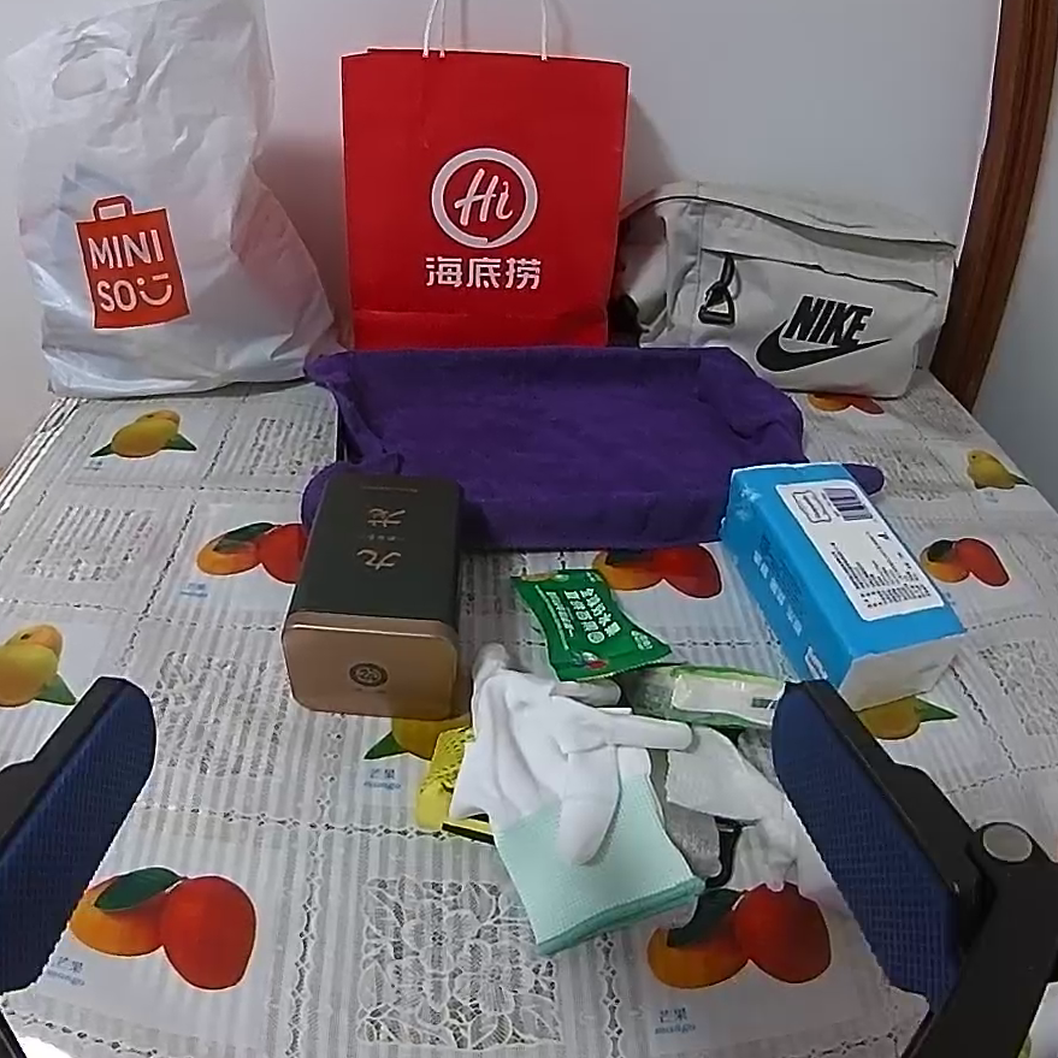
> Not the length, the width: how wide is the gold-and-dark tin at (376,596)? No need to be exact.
3 inches
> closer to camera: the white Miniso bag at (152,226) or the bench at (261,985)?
the bench
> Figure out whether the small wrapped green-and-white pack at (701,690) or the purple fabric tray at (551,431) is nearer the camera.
the small wrapped green-and-white pack
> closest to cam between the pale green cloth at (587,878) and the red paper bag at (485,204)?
the pale green cloth
